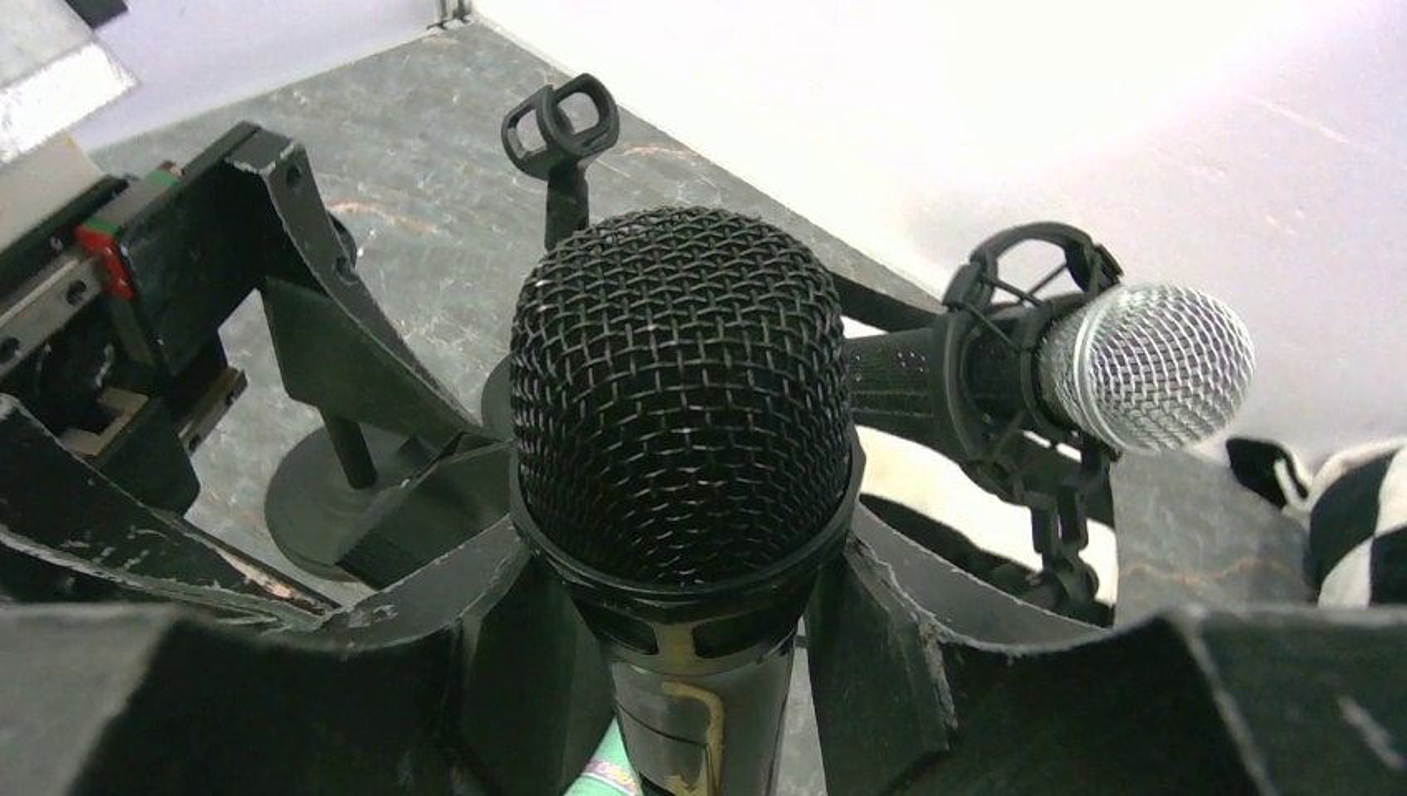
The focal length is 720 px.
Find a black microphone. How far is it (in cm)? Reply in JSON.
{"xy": [691, 463], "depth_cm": 8.4}
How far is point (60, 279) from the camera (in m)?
0.17
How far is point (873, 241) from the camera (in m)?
0.68
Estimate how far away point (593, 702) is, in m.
0.37
